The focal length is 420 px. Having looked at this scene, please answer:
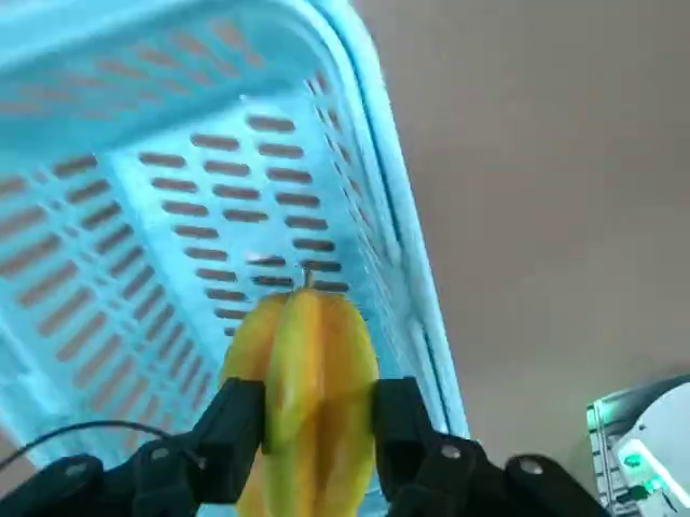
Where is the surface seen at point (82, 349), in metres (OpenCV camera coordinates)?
(-0.167, 0.055, 0.260)

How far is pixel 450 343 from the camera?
1.421ft

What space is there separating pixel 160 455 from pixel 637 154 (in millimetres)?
431

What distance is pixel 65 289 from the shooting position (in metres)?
0.258

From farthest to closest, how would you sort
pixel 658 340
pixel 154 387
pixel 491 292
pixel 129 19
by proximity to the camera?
1. pixel 658 340
2. pixel 491 292
3. pixel 154 387
4. pixel 129 19

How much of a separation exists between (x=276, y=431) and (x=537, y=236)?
344mm

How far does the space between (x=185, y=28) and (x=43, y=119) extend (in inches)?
4.86

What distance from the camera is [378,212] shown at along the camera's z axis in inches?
7.39

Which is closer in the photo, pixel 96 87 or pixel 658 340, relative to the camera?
pixel 96 87

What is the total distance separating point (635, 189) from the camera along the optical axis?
38.2 centimetres

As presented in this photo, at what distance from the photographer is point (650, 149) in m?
0.368

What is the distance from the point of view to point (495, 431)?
0.487 m

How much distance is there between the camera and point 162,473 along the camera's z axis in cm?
9.2

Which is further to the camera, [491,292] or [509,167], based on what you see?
[491,292]

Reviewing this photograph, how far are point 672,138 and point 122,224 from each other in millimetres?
475

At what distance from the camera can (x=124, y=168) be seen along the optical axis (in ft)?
1.104

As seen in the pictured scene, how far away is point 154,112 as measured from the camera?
308 millimetres

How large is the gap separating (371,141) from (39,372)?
21.8 cm

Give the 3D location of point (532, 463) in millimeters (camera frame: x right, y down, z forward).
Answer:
(42, 46, 95)

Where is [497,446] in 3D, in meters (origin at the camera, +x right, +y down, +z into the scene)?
(0.179, 0.221, 0.498)

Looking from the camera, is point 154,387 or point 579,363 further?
point 579,363

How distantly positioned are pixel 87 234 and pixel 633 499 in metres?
0.627

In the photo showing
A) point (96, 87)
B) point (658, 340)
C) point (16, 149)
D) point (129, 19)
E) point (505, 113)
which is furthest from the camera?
point (658, 340)
